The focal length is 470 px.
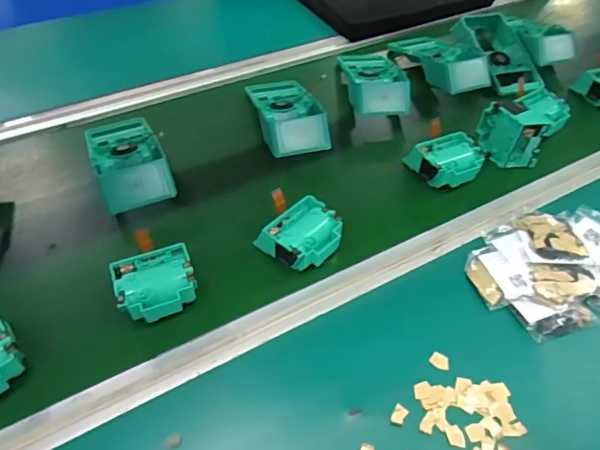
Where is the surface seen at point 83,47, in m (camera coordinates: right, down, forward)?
(-0.577, -0.472, 1.264)

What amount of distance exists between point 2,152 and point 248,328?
1.480ft

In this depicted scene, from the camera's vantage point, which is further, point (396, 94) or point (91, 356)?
point (396, 94)

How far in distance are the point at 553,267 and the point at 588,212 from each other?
0.111m

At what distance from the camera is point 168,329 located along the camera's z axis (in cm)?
46.7

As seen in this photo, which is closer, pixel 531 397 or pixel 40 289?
pixel 531 397

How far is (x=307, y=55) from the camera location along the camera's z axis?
2.771 feet

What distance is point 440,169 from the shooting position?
57.9 cm

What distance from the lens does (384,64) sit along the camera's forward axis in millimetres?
770

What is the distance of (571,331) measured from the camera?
1.540 feet

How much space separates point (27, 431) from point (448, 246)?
0.446 metres

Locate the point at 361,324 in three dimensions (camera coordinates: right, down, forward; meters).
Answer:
(0.060, 0.098, 0.467)

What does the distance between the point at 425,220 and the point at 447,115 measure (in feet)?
0.883

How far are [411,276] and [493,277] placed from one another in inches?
3.33

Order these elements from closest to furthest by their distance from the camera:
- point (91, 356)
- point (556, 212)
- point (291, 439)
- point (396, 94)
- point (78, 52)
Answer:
1. point (291, 439)
2. point (91, 356)
3. point (556, 212)
4. point (396, 94)
5. point (78, 52)

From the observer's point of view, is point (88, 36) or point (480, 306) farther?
point (88, 36)

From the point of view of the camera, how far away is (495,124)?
627 millimetres

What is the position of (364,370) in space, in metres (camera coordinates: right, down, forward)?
(0.060, 0.134, 0.436)

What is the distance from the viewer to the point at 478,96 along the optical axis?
76.2cm

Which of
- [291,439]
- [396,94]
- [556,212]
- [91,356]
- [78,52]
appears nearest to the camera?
[291,439]

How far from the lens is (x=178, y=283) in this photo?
45.8cm

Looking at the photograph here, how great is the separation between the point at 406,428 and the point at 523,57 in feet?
2.157

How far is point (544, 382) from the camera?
0.436 metres
